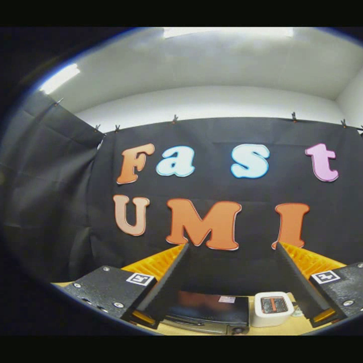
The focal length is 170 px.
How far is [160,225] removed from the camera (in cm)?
88.1

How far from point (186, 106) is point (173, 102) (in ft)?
0.980

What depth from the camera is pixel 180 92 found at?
8.394 feet

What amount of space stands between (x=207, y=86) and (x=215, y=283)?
313.6 cm

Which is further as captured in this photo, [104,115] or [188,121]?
[104,115]

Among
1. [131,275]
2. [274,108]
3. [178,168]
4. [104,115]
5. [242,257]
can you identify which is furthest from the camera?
[104,115]

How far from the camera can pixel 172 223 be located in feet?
2.815

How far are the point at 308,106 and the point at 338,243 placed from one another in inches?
104.23

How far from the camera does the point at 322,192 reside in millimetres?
655

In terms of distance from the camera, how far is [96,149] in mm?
1226

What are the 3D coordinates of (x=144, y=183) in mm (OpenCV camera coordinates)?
(-230, 14, 1000)

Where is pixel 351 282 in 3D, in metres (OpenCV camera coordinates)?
(0.079, 0.061, 0.033)

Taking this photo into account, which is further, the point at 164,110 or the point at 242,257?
the point at 164,110

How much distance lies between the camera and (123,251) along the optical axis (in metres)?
0.916

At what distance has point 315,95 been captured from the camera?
195.0cm

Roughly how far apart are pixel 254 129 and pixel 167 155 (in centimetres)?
56.7

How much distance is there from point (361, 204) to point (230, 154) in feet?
2.969

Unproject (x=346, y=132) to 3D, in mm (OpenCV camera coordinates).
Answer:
(1138, -456, 698)

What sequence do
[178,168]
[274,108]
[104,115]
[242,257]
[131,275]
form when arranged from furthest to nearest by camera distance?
[104,115], [274,108], [178,168], [242,257], [131,275]

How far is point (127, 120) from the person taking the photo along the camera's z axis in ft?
8.605

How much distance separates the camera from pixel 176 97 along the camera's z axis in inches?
99.53

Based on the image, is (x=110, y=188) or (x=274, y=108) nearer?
(x=110, y=188)

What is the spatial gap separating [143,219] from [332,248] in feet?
3.561
